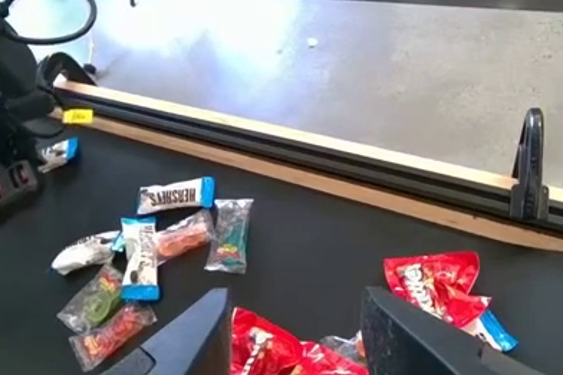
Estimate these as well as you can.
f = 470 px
From where the picture was taken, the red candy packet @ (264, 344) is about 14.0 inches away.
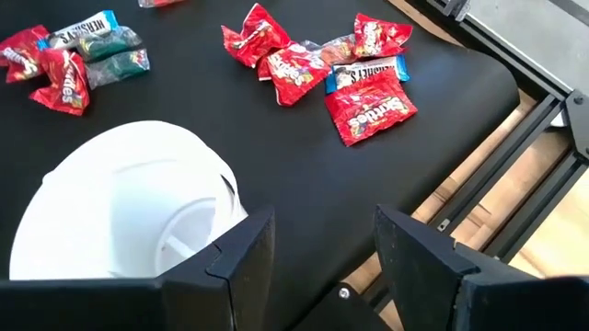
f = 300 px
From where the picture was taken, the red candy @ (369, 105) is about 12.6 inches away.
